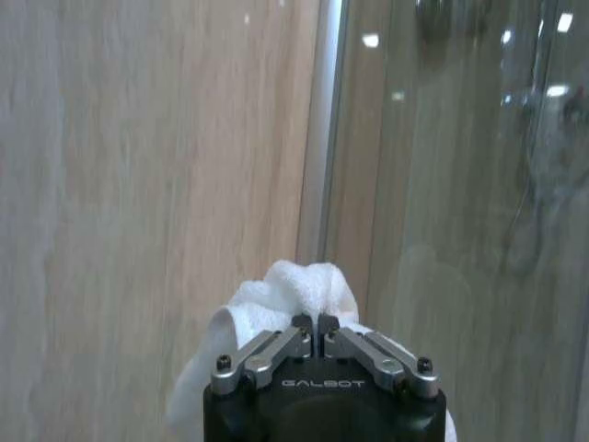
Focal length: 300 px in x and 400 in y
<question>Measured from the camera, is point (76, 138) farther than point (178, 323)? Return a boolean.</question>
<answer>false</answer>
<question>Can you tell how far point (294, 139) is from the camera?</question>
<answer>about 46.4 cm</answer>
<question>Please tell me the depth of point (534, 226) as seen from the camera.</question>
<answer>about 102.5 cm</answer>
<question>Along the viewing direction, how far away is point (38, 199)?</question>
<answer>about 20.9 cm</answer>
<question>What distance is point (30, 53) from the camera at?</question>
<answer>about 19.9 cm</answer>
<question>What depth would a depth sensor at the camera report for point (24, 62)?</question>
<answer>about 19.7 cm</answer>
